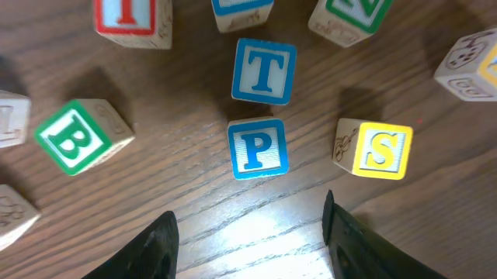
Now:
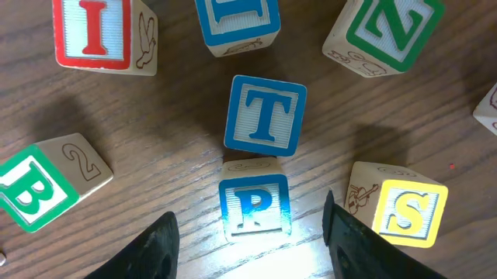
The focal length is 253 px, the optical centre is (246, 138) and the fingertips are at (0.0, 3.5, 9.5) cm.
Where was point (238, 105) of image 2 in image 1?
[242, 63]
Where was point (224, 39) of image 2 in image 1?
[230, 10]
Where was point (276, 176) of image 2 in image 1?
[274, 121]
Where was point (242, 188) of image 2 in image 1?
[247, 132]
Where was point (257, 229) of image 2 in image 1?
[260, 168]
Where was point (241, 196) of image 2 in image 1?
[246, 139]
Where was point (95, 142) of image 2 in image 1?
[119, 107]
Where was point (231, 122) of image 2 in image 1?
[237, 76]
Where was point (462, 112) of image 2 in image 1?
[425, 75]
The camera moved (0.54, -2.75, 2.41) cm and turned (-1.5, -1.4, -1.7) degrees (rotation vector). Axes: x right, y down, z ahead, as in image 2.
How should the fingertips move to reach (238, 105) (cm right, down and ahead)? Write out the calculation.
Match in image 1: (242, 63)
Lens distortion: small
Corrected for the turn = (242, 63) rotated by (1.5, 1.4, 1.7) degrees = (251, 56)
Disparity in y = 56 − 105 = -49 px
Pixels from centre = 56 − 138 = -82 px
Depth = (focal length × move down − pixels from centre × move ahead) / disparity = (253 × (-2.75) − (-82) × 2.41) / (-49) = (-695.75 − (-197.62)) / (-49) = -498.13 / (-49) = 10.2 cm
Right of the camera = (x − centre x) × depth / focal length = (238 − 246) × 10.2 / 253 = -0.3 cm
Down from the camera = (y − centre y) × depth / focal length = (105 − 138) × 10.2 / 253 = -1.3 cm
Offset = (right, down, depth) − fingertips = (-0.3, -1.3, 10.2) − (0.0, 3.5, 9.5) = (-0.3, -4.8, 0.7) cm
Between the fingers? no
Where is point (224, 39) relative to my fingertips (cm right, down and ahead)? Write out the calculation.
Match in image 1: (230, 10)
Lens distortion: small
Corrected for the turn = (230, 10) rotated by (1.5, 1.4, 1.7) degrees = (240, 1)
Disparity in y = 1 − 39 = -38 px
Pixels from centre = 1 − 138 = -137 px
Depth = (focal length × move down − pixels from centre × move ahead) / disparity = (253 × (-2.75) − (-137) × 2.41) / (-38) = (-695.75 − (-330.17)) / (-38) = -365.58 / (-38) = 9.6 cm
Right of the camera = (x − centre x) × depth / focal length = (224 − 246) × 9.6 / 253 = -0.8 cm
Down from the camera = (y − centre y) × depth / focal length = (39 − 138) × 9.6 / 253 = -3.8 cm
Offset = (right, down, depth) − fingertips = (-0.8, -3.8, 9.6) − (0.0, 3.5, 9.5) = (-0.8, -7.3, 0.1) cm
Between the fingers? no
